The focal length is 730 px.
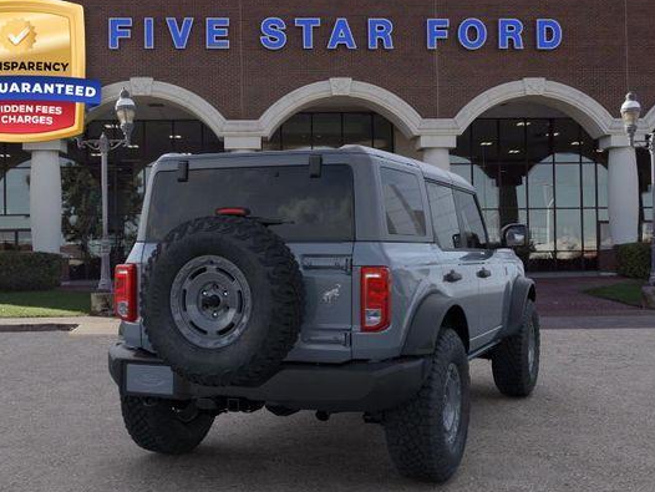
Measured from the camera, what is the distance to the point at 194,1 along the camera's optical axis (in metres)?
24.8

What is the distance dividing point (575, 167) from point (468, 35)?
9.64 metres

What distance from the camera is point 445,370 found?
464 centimetres

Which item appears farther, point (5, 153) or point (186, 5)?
point (5, 153)

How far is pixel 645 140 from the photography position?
26.1 m

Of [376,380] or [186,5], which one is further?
[186,5]

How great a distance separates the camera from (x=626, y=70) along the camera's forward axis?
83.1ft

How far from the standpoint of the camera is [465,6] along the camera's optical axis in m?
25.3

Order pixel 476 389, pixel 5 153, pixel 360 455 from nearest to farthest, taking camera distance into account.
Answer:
pixel 360 455 < pixel 476 389 < pixel 5 153

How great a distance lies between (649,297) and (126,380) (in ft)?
50.2

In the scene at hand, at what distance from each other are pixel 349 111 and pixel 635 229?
39.1ft

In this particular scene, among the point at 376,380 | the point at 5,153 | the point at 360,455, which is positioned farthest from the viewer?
the point at 5,153

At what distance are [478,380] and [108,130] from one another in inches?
1013

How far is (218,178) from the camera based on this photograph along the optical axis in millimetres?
4849

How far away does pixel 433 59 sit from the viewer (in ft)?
82.3

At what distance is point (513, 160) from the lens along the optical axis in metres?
31.4

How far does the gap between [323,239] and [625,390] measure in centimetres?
487

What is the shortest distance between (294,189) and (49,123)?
21447mm

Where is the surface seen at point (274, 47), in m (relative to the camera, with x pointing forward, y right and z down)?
(24.72, -1.80, -6.73)

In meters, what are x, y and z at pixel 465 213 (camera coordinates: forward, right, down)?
(6.33, 1.20, -0.28)

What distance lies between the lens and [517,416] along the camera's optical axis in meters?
6.60

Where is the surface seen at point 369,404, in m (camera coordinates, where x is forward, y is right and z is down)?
(4.18, 0.24, 0.91)

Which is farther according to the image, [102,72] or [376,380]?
[102,72]
